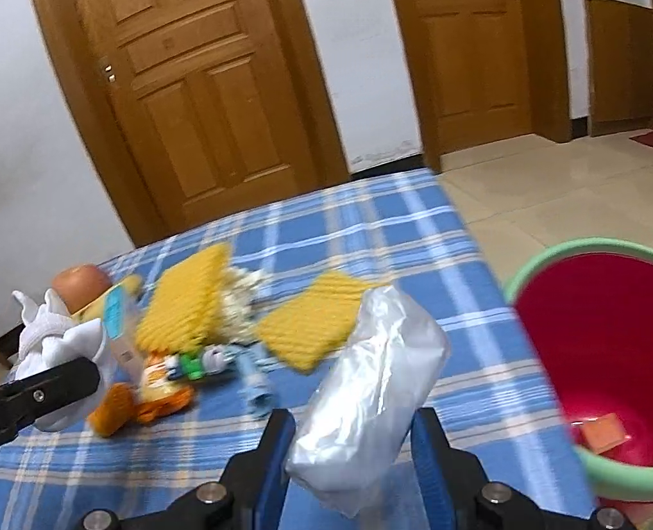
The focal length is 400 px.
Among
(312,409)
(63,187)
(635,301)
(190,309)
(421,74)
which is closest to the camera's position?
(312,409)

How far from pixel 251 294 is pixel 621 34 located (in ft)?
8.657

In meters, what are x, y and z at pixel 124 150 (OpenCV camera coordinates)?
(-0.908, -0.542, 1.562)

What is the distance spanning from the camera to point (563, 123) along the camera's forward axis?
1832mm

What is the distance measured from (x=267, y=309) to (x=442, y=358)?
217 millimetres

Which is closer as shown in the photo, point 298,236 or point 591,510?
point 591,510

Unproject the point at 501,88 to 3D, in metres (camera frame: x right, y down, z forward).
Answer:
(0.948, -1.025, 1.893)

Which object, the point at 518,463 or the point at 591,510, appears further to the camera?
the point at 518,463

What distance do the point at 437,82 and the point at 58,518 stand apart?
2.100 metres

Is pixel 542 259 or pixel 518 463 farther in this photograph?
pixel 542 259

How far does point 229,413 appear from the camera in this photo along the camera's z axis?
0.241 metres

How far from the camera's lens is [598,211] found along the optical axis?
50.19 inches

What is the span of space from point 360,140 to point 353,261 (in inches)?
56.20

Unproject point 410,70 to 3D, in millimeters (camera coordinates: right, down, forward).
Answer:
(347, -855, 1538)

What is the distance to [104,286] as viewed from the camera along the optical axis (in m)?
0.393

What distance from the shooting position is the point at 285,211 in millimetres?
468

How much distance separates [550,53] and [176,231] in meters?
2.185

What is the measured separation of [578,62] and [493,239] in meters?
1.401

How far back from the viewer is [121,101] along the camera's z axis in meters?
1.502

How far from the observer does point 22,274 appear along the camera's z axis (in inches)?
58.03

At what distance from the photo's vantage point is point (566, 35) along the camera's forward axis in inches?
61.73

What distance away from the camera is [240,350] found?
0.265 meters

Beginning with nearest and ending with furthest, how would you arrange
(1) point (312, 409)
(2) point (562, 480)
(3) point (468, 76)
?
(1) point (312, 409), (2) point (562, 480), (3) point (468, 76)
